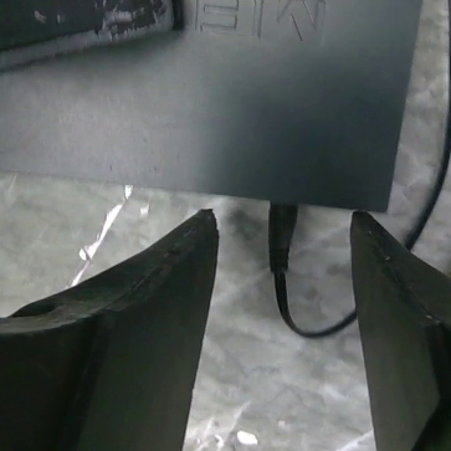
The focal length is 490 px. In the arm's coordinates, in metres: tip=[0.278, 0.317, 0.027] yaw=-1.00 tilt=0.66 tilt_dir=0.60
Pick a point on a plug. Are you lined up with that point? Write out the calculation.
Plug: pixel (281, 240)
Going straight down, the gripper lands at: (284, 210)
Error right in the picture ≈ -0.001 m
Error up in the picture ≈ -0.010 m
Picture right, in the arm's axes = (cos(yaw), sin(yaw)) = (cos(-1.00), sin(-1.00)) = (0.540, -0.841)
Picture up, in the arm's axes = (-sin(yaw), cos(yaw)) = (0.841, 0.540)
Move = error right * picture right + error up * picture up = -0.001 * (0.540, -0.841) + (-0.010) * (0.841, 0.540) = (-0.009, -0.005) m
Target = tip + move = (0.278, 0.317) + (-0.009, -0.005) = (0.269, 0.312) m
Length of the move = sqrt((-0.009)^2 + (-0.005)^2) = 0.010 m
Lined up (within 0.02 m)? 0.010 < 0.02, so yes
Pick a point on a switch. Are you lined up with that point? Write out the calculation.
Switch: pixel (265, 90)
Going straight down, the gripper lands at: (284, 210)
Error right in the picture ≈ -0.004 m
Error up in the picture ≈ 0.040 m
Picture right, in the arm's axes = (cos(yaw), sin(yaw)) = (cos(-1.00), sin(-1.00)) = (0.540, -0.841)
Picture up, in the arm's axes = (-sin(yaw), cos(yaw)) = (0.841, 0.540)
Move = error right * picture right + error up * picture up = -0.004 * (0.540, -0.841) + 0.040 * (0.841, 0.540) = (0.031, 0.025) m
Target = tip + move = (0.278, 0.317) + (0.031, 0.025) = (0.309, 0.342) m
Length of the move = sqrt(0.031^2 + 0.025^2) = 0.040 m
Lined up (within 0.02 m)? 0.040 >= 0.02, so no
